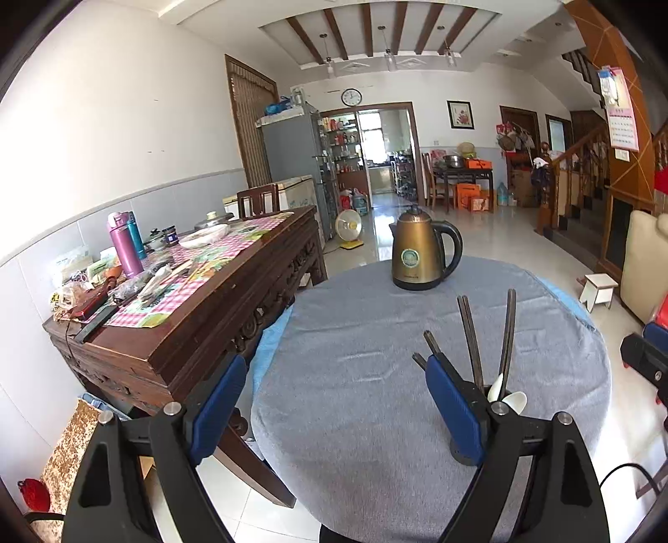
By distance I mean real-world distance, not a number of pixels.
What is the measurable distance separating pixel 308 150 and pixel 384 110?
232.2cm

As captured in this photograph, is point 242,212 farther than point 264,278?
Yes

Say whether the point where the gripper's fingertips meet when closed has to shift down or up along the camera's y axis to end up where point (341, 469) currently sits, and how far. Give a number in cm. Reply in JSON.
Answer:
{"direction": "down", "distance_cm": 23.1}

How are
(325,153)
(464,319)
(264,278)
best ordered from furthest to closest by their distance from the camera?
(325,153)
(264,278)
(464,319)

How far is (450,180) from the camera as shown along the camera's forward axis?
3.966m

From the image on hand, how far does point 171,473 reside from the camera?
0.047 meters

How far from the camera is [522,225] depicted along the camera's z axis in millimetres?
2913

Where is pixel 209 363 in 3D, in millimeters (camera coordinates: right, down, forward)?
(-228, 140, 419)

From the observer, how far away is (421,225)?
0.657 metres

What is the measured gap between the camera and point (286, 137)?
272.5 cm

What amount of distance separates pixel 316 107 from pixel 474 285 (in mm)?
4753

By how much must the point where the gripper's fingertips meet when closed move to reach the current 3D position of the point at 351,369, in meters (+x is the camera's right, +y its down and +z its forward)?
(0.036, 0.129, 0.364)

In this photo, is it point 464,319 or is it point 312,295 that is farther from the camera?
point 312,295

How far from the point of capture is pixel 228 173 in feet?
6.977

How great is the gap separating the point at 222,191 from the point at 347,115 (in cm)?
331.9

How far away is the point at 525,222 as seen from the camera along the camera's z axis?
3044mm

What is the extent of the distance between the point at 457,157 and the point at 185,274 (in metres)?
4.187

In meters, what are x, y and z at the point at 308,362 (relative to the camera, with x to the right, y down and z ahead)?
(-0.053, 0.160, 0.528)

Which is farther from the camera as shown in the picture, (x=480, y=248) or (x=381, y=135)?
(x=381, y=135)

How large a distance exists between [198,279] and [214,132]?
2097 millimetres

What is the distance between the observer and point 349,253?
281.4 centimetres

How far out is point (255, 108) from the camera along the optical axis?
2600 millimetres

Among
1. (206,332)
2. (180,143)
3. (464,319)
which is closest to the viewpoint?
(464,319)

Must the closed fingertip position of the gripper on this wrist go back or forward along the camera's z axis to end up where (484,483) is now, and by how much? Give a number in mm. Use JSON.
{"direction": "back", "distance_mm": 85}

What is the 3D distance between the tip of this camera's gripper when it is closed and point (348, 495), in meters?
0.286

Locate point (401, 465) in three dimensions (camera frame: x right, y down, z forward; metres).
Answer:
(0.098, 0.257, 0.295)

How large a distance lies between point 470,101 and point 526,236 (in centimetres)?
298.7
